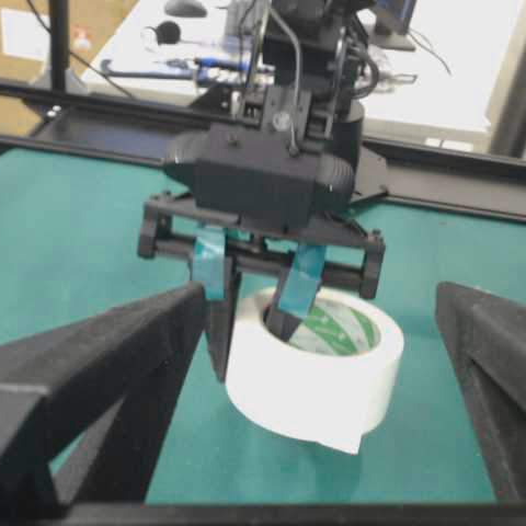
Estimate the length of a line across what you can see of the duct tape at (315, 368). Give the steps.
Physical size ≈ 9.1 cm
Opposite edges: (231, 342), (393, 385)
Size in pixels = √((393 − 231)² + (385 − 342)²) = 168 px
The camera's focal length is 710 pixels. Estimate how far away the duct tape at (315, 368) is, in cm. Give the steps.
Depth = focal length × physical size / size in pixels = 710 × 9.1 / 168 = 38.5 cm
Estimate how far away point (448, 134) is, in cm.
126.5
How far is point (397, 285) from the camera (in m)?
0.67
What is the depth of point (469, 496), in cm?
46.2
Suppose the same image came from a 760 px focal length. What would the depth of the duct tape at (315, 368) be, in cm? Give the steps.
Depth = focal length × physical size / size in pixels = 760 × 9.1 / 168 = 41.2 cm
